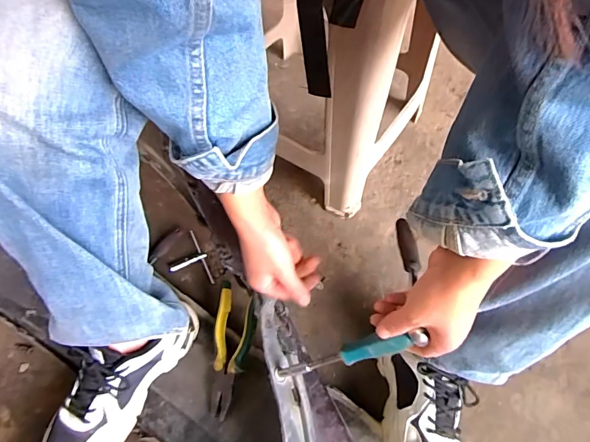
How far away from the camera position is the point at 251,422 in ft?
1.92

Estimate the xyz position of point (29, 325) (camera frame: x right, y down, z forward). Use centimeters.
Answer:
(-40.9, 16.2, 62.8)

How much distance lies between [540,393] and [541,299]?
340 millimetres

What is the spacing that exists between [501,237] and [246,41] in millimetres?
231

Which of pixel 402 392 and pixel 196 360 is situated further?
pixel 196 360

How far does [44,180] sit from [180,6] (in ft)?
0.66

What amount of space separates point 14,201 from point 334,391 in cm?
45.9

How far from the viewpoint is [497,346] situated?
447 mm

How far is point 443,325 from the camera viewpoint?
13.37 inches

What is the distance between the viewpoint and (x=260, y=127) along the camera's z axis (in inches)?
14.69

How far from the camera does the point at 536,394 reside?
25.12 inches

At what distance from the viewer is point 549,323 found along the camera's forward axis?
397mm

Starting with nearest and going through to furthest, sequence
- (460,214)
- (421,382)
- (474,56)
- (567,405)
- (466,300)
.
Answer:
(460,214), (466,300), (474,56), (421,382), (567,405)

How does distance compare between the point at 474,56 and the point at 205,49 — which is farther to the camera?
the point at 474,56

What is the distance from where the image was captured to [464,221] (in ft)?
0.95

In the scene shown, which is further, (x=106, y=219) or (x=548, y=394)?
(x=548, y=394)

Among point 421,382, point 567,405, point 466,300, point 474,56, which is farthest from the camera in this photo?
point 567,405

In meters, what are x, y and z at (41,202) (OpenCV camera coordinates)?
(-0.225, -0.016, 0.362)

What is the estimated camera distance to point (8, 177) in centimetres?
33.8

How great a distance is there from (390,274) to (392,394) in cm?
21.6

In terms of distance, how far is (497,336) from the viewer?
1.446 ft

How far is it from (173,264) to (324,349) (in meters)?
0.30

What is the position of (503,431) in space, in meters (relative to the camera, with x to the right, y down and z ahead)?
(0.313, 0.318, 0.614)
